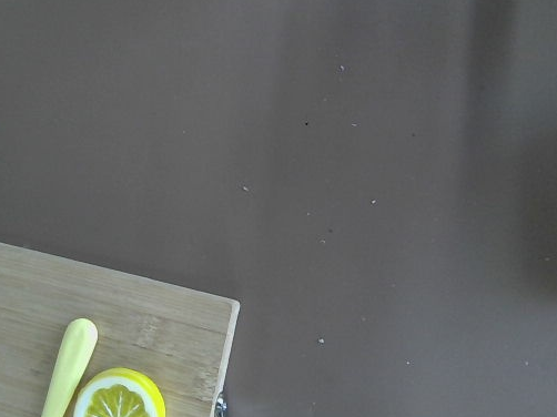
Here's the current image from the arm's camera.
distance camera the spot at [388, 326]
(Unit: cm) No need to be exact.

33 cm

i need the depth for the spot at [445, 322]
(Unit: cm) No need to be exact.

32 cm

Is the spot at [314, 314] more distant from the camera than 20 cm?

yes

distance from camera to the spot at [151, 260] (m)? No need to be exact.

0.36 m

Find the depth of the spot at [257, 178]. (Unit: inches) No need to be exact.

14 in

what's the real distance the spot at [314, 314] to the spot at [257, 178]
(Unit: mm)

98 mm

